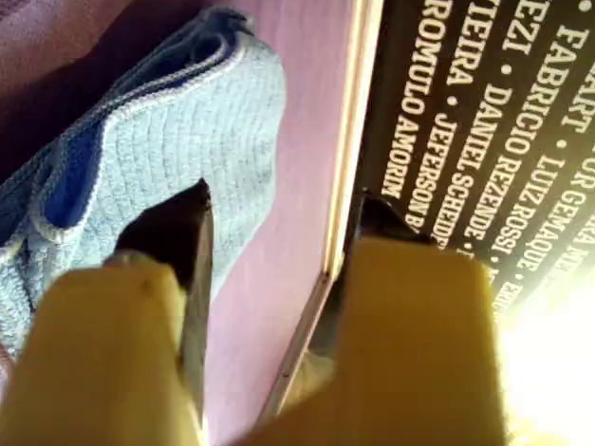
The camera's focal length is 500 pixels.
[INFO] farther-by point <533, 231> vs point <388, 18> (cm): 15.0
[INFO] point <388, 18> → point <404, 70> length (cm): 6.5
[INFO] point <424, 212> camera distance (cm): 73.6
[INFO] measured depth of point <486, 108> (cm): 57.4
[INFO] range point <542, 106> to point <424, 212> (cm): 23.1
